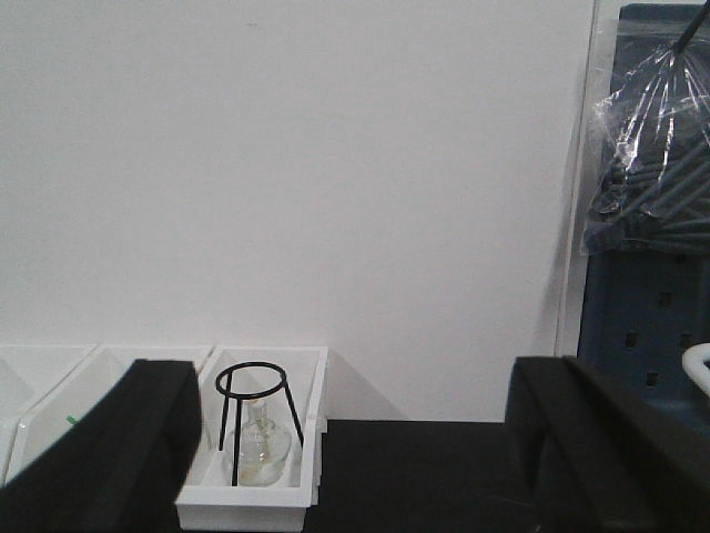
closer one (the spot at (596,54), the spot at (213,327)) = spot at (596,54)
more distant: the spot at (241,255) or the spot at (693,461) = spot at (241,255)
d(the spot at (693,461), the spot at (213,327)) (inches) = 29.0
the spot at (540,272)–the spot at (350,48) distance (inches) = 14.9
camera range to the spot at (350,48) (inches) = 26.2
dist the spot at (241,255) to the spot at (596,54) (inches) = 19.8
